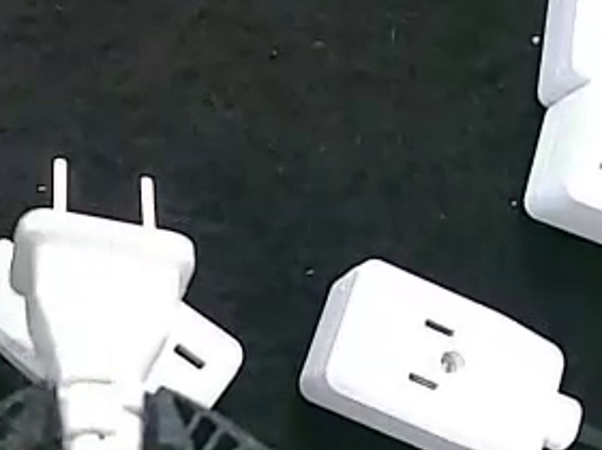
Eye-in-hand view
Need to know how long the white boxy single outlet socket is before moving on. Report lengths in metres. 0.058 m.
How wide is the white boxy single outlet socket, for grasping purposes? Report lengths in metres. 0.032 m.
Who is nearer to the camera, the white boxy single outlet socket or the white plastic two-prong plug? The white plastic two-prong plug.
